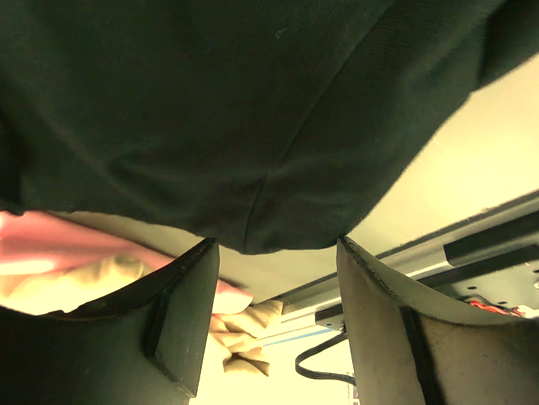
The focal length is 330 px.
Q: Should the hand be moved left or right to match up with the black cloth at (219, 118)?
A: Left.
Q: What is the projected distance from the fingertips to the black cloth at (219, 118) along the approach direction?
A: 14 millimetres.
